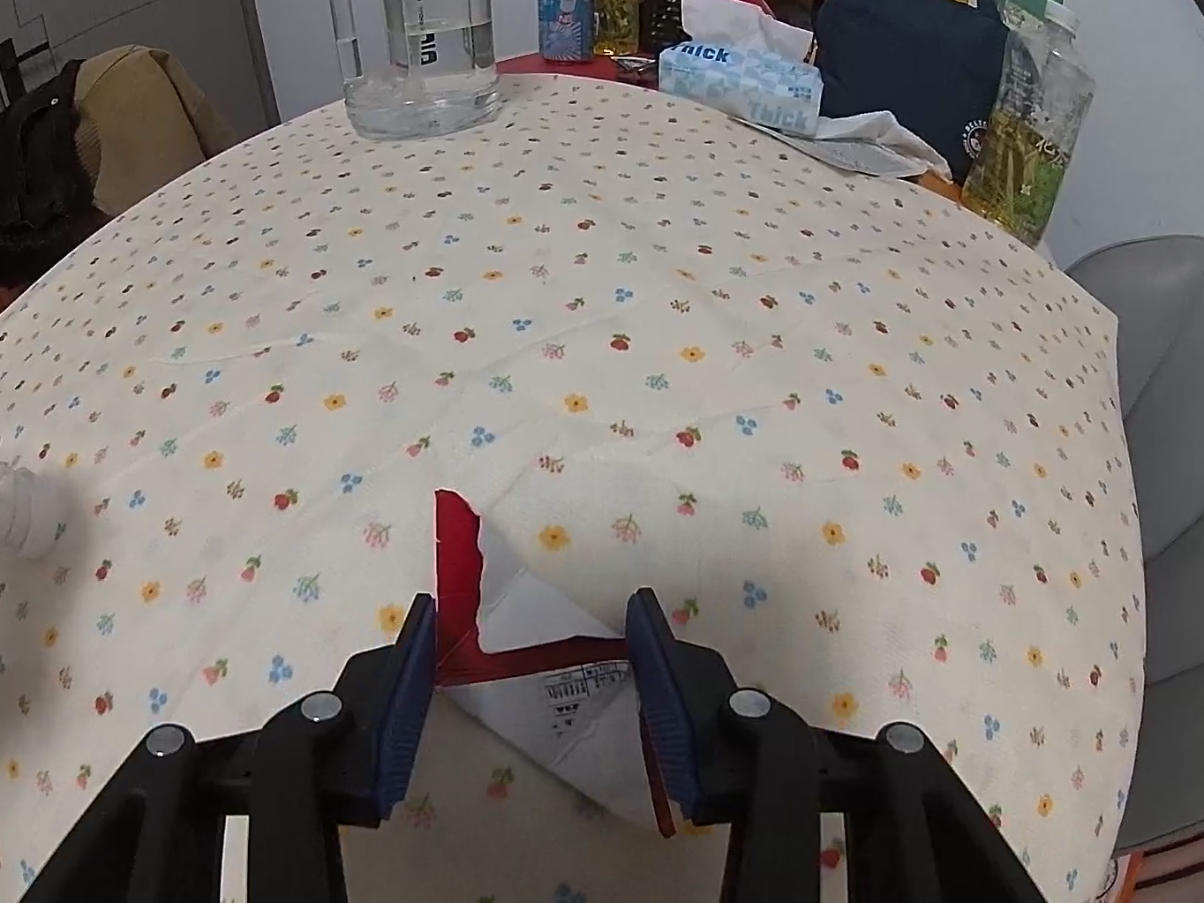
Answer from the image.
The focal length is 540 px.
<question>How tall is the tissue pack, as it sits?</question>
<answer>In this pose, the height of the tissue pack is 5.3 cm.</answer>
